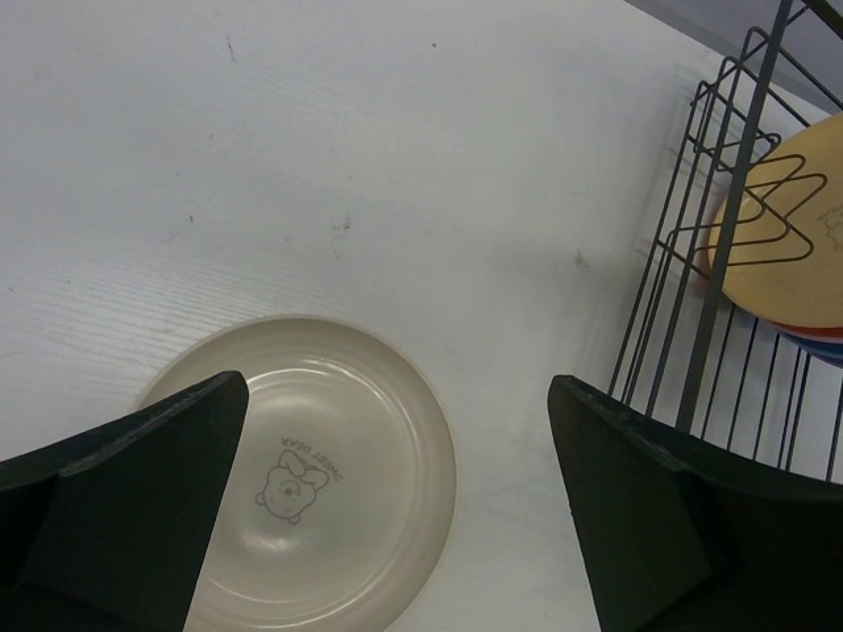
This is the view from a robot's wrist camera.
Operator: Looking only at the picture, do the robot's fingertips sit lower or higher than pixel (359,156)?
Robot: In the picture, the robot's fingertips appear lower than pixel (359,156).
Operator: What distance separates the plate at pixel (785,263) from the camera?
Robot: The estimated depth of the plate at pixel (785,263) from the camera is 40.3 cm.
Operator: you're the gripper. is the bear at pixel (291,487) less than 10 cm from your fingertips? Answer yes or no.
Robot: No.
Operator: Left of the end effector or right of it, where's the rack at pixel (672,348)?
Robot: The rack at pixel (672,348) lies to the gripper's right.
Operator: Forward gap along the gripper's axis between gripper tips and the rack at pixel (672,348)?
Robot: Measured along the approach axis, the fingertips are short of the rack at pixel (672,348) by 17.9 cm.
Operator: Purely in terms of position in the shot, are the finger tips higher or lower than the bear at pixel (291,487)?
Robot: The finger tips are higher in the shot.
